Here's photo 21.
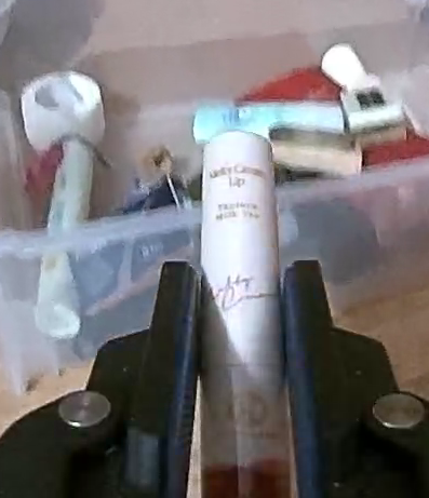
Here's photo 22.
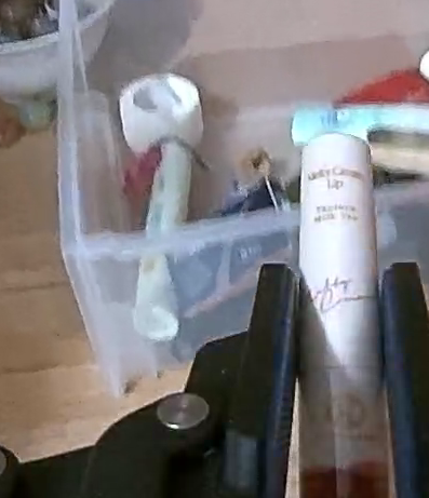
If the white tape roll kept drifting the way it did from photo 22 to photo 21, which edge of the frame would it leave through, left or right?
left

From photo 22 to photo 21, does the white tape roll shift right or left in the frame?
left

